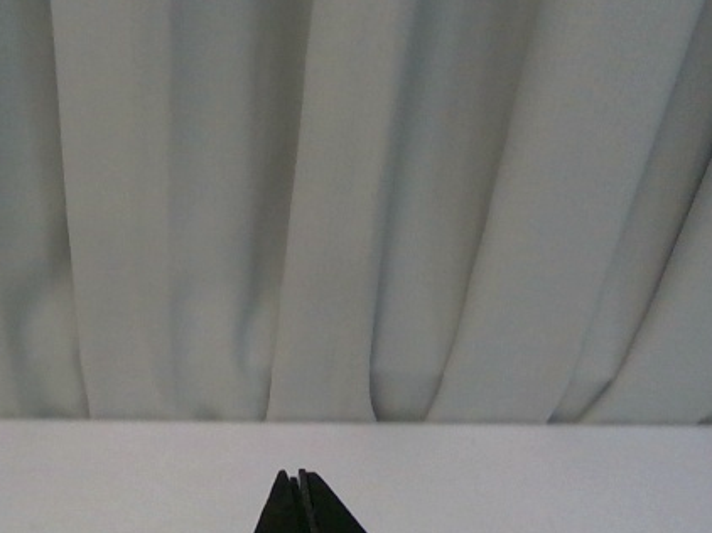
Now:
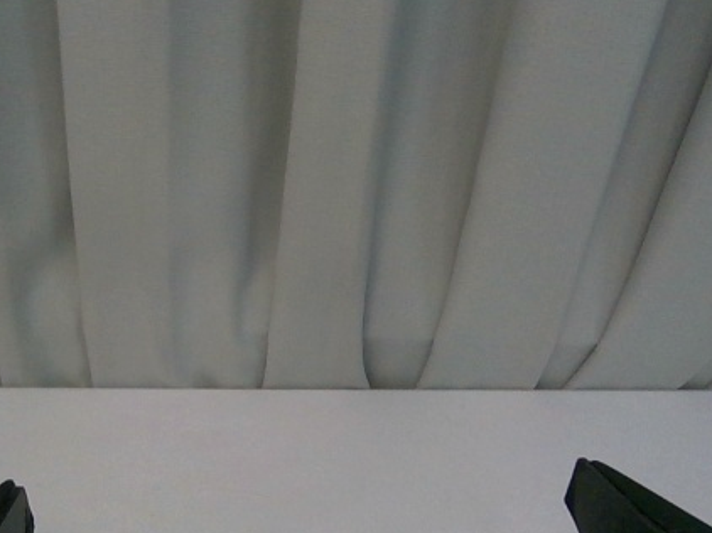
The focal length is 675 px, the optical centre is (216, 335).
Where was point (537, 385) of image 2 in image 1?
[550, 419]
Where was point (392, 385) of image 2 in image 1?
[399, 419]
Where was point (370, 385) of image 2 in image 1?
[376, 419]
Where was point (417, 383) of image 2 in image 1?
[425, 417]
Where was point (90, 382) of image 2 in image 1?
[87, 413]
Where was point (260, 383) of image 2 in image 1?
[263, 416]
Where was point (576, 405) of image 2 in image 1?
[590, 440]
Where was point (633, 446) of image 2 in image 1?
[651, 485]
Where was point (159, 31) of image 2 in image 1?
[160, 58]
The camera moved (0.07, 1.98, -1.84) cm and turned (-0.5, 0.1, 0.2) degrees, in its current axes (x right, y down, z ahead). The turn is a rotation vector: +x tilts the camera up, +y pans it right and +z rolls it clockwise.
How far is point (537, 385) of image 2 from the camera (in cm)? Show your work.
Same point in image 1: (550, 419)
Lens distortion: small
Corrected for the turn = (550, 419) rotated by (0.5, -0.1, -0.2) degrees = (548, 412)
Disparity in y = 412 - 385 = 27 px
Pixels from centre = 412 - 335 = 77 px
Depth = (focal length * move down - pixels from centre * move ahead) / disparity = (675 * 1.98 - 77 * (-1.84)) / 27 = (1336.5 - (-141.68)) / 27 = 1478.18 / 27 = 54.7 cm
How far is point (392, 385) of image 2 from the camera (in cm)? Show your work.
Same point in image 1: (399, 419)
Lens distortion: small
Corrected for the turn = (399, 419) rotated by (0.5, -0.1, -0.2) degrees = (398, 412)
Disparity in y = 412 - 385 = 27 px
Pixels from centre = 412 - 335 = 77 px
Depth = (focal length * move down - pixels from centre * move ahead) / disparity = (675 * 1.98 - 77 * (-1.84)) / 27 = (1336.5 - (-141.68)) / 27 = 1478.18 / 27 = 54.7 cm
